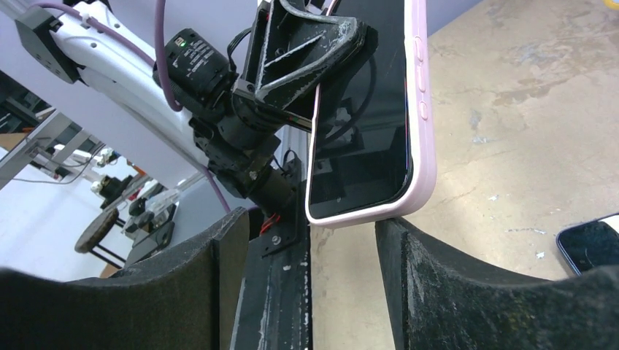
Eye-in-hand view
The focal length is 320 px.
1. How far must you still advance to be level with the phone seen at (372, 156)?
0.007m
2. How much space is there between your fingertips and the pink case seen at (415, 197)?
0.055m
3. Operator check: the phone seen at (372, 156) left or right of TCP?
right
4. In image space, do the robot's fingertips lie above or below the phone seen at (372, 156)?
below
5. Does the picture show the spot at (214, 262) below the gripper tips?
yes
